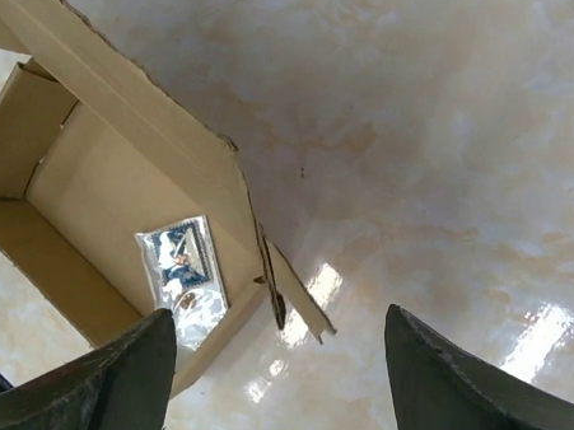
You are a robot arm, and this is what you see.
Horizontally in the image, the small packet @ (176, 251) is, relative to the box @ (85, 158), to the right.
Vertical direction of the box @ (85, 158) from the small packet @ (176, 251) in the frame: up
